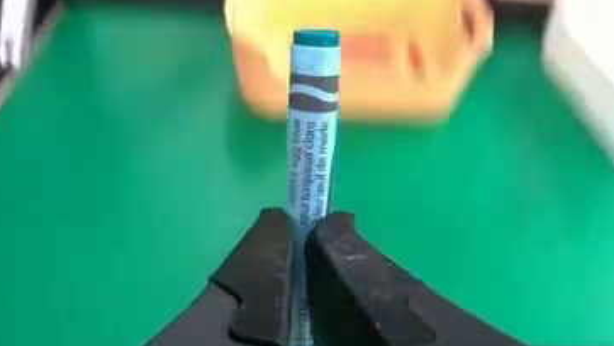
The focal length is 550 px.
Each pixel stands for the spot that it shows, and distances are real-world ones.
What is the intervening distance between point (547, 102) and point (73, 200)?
0.410 meters

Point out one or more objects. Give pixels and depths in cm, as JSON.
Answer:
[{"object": "slim teal-blue paper-wrapped wax crayon", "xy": [311, 128], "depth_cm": 9.6}]

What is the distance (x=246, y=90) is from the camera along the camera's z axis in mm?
431

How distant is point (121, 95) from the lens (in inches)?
18.01

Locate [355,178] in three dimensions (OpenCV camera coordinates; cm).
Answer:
(3.5, 0.4, 41.6)

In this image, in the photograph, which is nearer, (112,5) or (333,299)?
(333,299)

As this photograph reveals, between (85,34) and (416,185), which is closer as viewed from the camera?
(416,185)

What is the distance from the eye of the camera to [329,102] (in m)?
0.096

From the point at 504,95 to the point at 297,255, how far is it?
0.458 metres

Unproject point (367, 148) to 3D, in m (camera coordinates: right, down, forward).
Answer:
(0.046, -0.020, 0.443)

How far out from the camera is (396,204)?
403 millimetres

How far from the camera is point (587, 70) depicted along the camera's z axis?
47.4 cm

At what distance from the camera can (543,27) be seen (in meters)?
0.580

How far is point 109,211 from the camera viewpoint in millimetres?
369

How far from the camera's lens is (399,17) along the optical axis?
0.531m

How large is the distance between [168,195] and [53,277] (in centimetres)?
9.4

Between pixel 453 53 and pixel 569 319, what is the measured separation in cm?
23.0

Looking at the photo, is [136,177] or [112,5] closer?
[136,177]
